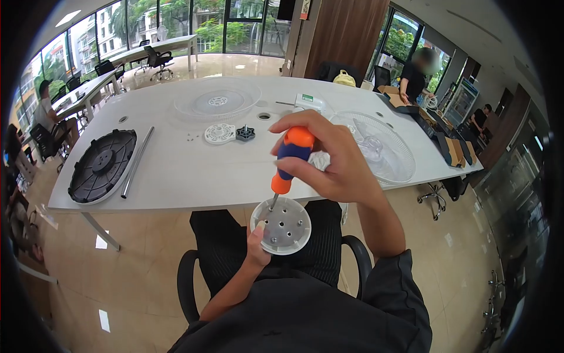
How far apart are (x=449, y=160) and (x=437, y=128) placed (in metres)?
0.64

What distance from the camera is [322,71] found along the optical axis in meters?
1.37

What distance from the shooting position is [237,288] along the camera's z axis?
31.4 centimetres

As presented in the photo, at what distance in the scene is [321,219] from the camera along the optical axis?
631mm

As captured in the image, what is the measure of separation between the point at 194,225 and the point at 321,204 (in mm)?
495

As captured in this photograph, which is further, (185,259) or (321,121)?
(185,259)

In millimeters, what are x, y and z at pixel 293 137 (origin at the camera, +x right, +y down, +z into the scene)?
(12, -37, 164)

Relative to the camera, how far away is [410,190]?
1874mm

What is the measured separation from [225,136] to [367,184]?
1.893ft

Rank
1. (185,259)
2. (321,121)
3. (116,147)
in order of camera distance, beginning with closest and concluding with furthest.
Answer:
(321,121) → (185,259) → (116,147)

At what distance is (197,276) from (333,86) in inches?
58.19

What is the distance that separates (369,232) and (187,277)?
500 millimetres

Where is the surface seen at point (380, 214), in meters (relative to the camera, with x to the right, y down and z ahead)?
(0.144, 0.052, 0.226)

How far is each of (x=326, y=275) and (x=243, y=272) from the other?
0.31 meters

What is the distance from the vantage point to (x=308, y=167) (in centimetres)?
17.0

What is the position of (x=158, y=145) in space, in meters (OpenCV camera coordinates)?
(-0.484, -0.130, 0.592)

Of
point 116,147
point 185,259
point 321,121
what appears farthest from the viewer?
point 116,147

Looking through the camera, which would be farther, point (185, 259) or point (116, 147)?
point (116, 147)

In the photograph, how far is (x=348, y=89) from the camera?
1.27m

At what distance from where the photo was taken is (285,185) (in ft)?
0.77

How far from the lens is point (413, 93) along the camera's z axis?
1406mm

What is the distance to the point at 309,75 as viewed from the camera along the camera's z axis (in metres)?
2.05
